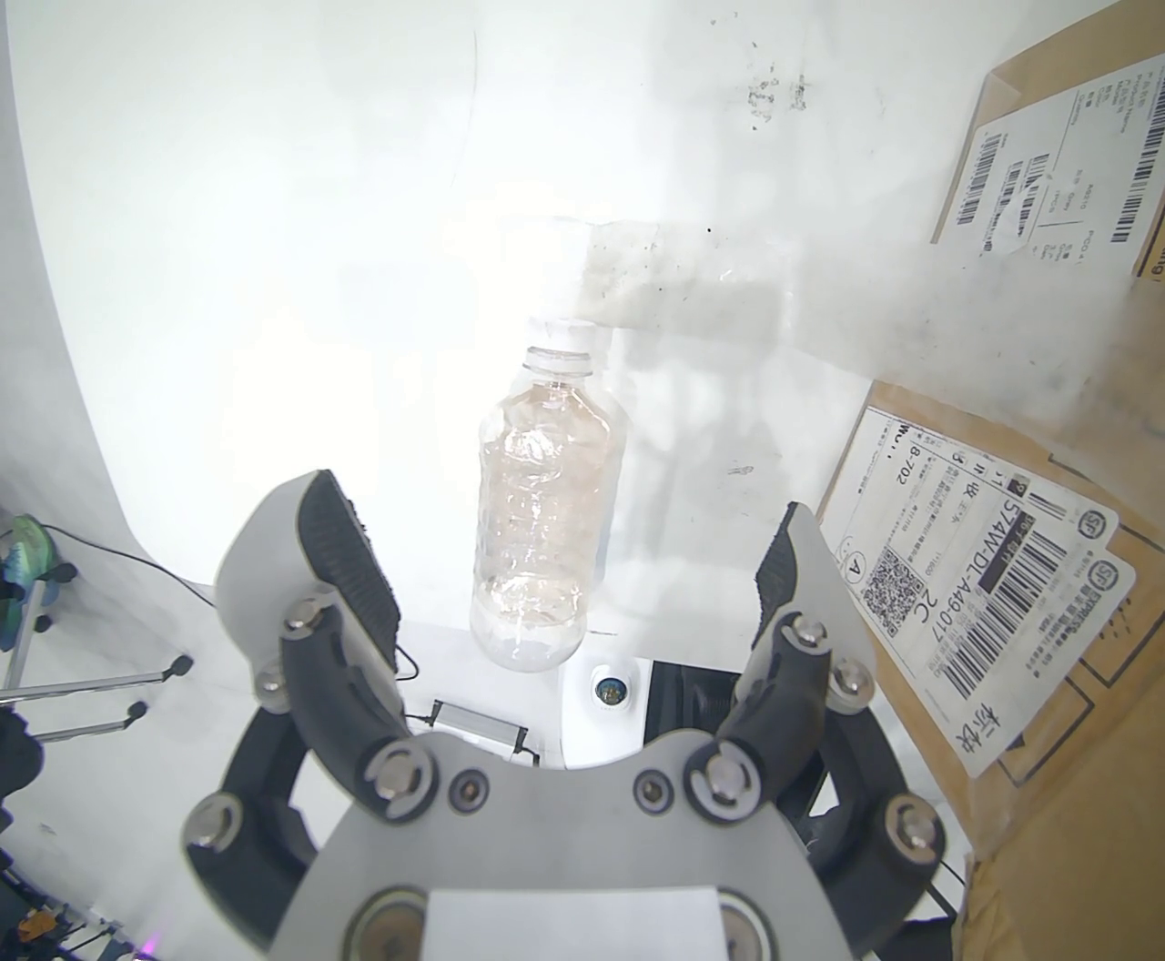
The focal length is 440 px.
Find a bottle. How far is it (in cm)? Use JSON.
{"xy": [548, 441], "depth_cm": 18.7}
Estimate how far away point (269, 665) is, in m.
0.08
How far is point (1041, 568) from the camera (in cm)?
11.2
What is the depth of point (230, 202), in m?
0.21
